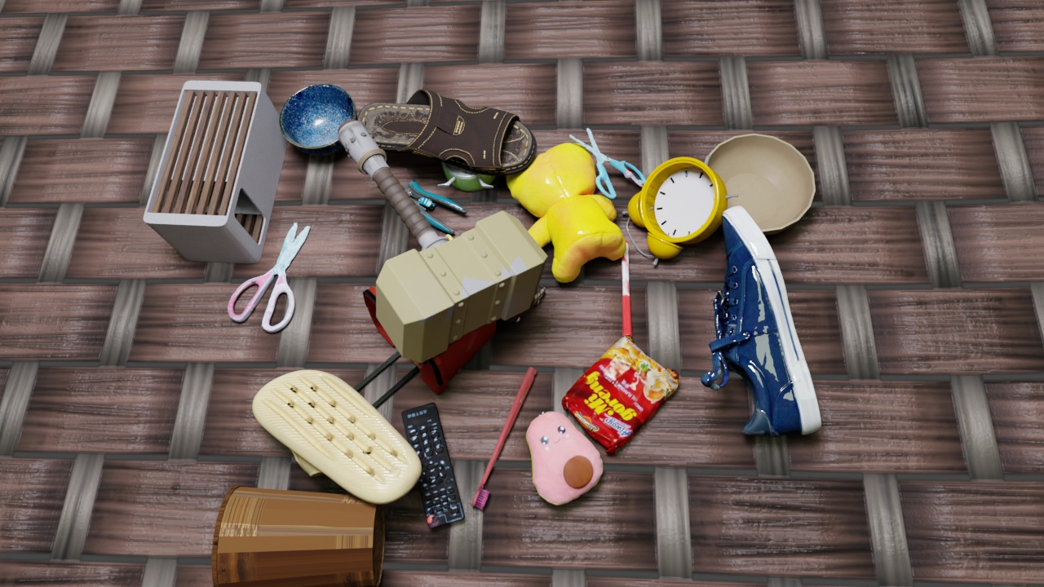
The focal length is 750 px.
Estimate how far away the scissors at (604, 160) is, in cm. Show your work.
Edges: (573, 135), (608, 198)
Real size across the line of sight ≈ 10.0 cm
Size in pixels = sqrt((608 - 573)^2 + (198 - 135)^2) = 72 px
Depth = focal length * real size / size in pixels = 750 * 10.0 / 72 = 104.2 cm
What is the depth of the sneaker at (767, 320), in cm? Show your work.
Edges: (728, 208), (792, 433)
Real size across the line of sight ≈ 29.2 cm
Size in pixels = sqrt((792 - 728)^2 + (433 - 208)^2) = 234 px
Depth = focal length * real size / size in pixels = 750 * 29.2 / 234 = 93.6 cm
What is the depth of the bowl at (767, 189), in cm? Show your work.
Edges: (740, 134), (788, 226)
Real size across the line of sight ≈ 14.4 cm
Size in pixels = sqrt((788 - 740)^2 + (226 - 134)^2) = 104 px
Depth = focal length * real size / size in pixels = 750 * 14.4 / 104 = 103.8 cm
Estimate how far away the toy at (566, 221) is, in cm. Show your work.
Edges: (563, 142), (617, 260)
Real size across the line of sight ≈ 17.8 cm
Size in pixels = sqrt((617 - 563)^2 + (260 - 142)^2) = 130 px
Depth = focal length * real size / size in pixels = 750 * 17.8 / 130 = 102.7 cm
